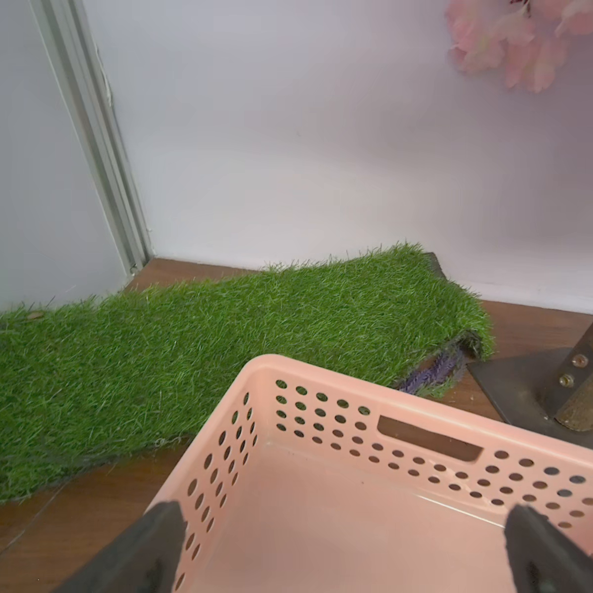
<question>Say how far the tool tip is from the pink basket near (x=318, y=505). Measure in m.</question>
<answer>Approximately 0.183 meters.</answer>
